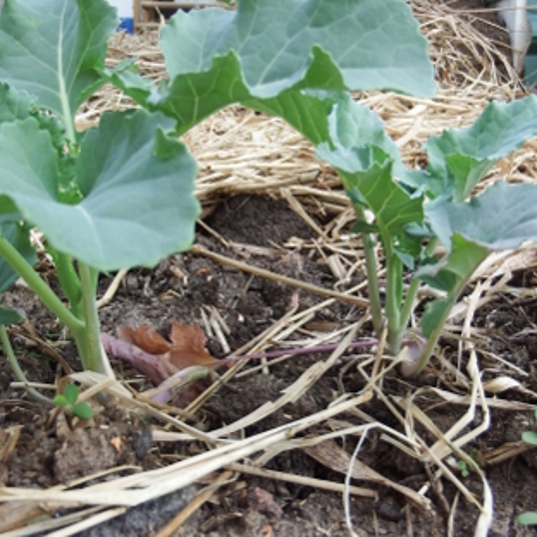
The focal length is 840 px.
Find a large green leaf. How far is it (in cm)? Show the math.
Location: (291, 49)
Edge pixels: (126, 80), (419, 31)
Size in pixels = √((419 − 126)² + (80 − 31)²) = 297 px
Physical size ≈ 14.6 cm
Depth = focal length × physical size ÷ size in pixels = 840 × 14.6 ÷ 297 = 41.3 cm
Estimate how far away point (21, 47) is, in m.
0.483
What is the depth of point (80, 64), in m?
0.471
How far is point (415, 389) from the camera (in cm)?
50.3
